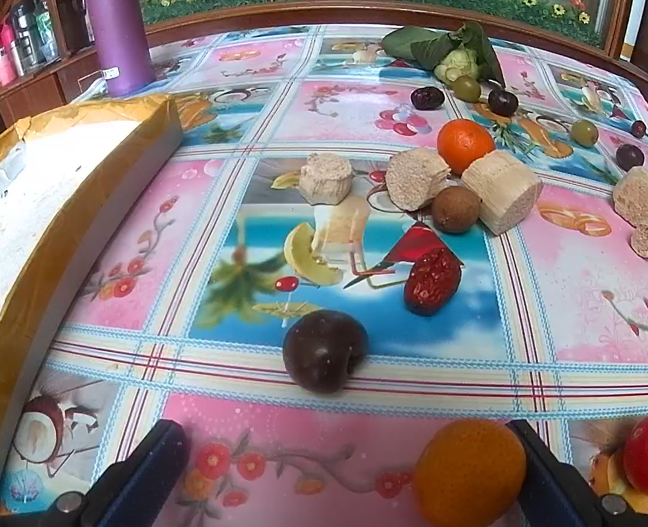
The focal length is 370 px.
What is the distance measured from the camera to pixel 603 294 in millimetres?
143

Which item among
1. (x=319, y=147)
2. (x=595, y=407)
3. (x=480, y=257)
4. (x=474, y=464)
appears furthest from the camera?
(x=319, y=147)

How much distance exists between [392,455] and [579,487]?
0.058 m

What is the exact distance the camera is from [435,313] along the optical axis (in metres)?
0.139

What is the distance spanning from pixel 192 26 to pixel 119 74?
0.921 metres

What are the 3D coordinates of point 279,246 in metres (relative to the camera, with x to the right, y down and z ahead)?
(-0.020, -0.008, 0.167)

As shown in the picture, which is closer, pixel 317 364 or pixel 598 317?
pixel 317 364

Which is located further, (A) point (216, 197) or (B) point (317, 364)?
(A) point (216, 197)

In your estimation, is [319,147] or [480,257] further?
[319,147]

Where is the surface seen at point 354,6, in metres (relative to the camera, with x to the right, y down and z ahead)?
(0.083, -0.810, 0.958)

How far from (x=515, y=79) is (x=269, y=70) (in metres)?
0.277

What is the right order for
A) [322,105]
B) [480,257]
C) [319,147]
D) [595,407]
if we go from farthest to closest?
1. [322,105]
2. [319,147]
3. [480,257]
4. [595,407]

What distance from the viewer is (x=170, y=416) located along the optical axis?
0.113 meters

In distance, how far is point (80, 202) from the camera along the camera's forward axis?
14.6cm

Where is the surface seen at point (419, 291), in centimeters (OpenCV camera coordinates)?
(3.5, 1.0, 13.3)

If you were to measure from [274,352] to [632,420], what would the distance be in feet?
0.477

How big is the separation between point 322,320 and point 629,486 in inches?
5.12

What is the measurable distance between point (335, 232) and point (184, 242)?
7.3 centimetres

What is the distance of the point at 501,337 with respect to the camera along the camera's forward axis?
0.426 feet

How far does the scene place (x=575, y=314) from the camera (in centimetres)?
13.5

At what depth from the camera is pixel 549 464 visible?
72 millimetres

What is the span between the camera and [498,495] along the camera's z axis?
70 millimetres

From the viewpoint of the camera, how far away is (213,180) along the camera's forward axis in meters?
0.207
